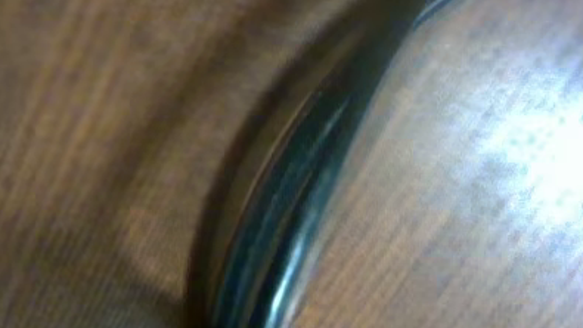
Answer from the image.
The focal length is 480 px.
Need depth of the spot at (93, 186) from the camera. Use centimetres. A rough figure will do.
I'd estimate 8 cm.
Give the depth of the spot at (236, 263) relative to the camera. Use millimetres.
Close to 89 mm.
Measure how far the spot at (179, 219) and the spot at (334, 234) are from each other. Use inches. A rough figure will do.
~1 in
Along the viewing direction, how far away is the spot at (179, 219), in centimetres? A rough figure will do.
It's 9 cm away.
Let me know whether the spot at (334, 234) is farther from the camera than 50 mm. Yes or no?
yes
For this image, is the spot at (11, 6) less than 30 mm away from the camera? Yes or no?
no
